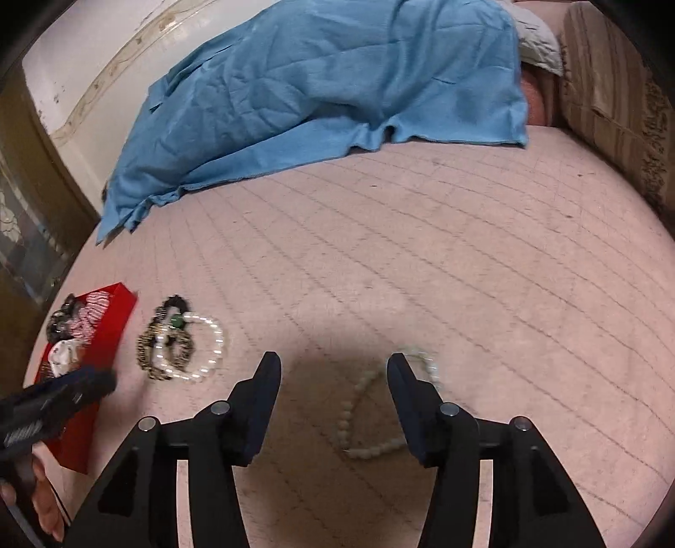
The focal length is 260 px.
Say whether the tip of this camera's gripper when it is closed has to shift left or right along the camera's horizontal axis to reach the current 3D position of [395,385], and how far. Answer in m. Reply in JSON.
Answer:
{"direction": "right", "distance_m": 0.024}

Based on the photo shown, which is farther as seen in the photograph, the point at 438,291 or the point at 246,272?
the point at 246,272

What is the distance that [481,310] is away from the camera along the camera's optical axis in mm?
147

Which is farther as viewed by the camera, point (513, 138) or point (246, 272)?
point (513, 138)

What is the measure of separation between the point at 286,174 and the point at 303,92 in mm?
145

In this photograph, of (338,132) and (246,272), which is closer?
(246,272)

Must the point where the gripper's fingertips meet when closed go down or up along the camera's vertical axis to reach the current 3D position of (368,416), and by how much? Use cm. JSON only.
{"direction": "down", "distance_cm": 3.2}

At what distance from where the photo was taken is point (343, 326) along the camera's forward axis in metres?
0.169

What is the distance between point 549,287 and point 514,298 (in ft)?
0.109

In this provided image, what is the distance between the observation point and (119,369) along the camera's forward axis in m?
0.200

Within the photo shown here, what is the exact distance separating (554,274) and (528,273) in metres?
0.024

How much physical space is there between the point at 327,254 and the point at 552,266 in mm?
187

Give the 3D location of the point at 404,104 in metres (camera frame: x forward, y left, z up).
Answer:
(0.331, -0.118, 0.307)

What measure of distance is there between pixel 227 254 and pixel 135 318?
0.143 meters

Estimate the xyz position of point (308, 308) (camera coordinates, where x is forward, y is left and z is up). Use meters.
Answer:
(0.187, 0.018, -0.012)

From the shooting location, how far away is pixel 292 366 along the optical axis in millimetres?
161

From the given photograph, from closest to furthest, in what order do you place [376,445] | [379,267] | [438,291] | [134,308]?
1. [376,445]
2. [438,291]
3. [379,267]
4. [134,308]

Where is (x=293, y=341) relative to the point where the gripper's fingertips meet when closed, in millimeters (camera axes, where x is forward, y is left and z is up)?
(43, 28, 2)

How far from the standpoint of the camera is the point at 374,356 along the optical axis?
15.1 cm

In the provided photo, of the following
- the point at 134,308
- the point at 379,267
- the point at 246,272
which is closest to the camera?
the point at 379,267

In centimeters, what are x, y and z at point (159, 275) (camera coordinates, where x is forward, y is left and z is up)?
(27.8, 22.2, 2.0)

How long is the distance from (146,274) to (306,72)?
1.250 feet

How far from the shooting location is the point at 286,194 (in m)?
0.301

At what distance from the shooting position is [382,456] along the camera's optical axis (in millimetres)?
113

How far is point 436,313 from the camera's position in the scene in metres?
0.156

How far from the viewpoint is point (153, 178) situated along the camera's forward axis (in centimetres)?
44.0

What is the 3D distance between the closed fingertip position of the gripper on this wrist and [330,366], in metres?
0.027
